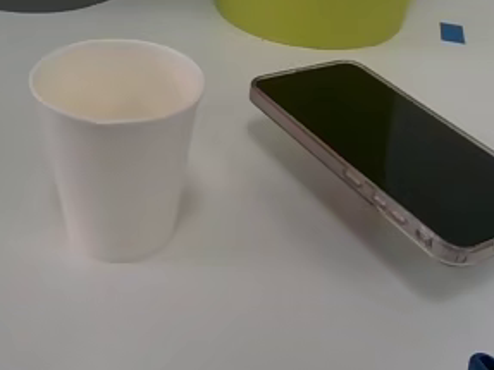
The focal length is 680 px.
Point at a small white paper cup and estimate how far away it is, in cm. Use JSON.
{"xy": [117, 136], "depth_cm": 25.7}
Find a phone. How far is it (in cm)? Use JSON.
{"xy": [448, 193], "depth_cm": 31.0}
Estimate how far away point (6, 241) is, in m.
0.32
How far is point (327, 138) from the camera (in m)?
0.34
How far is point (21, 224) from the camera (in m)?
0.33
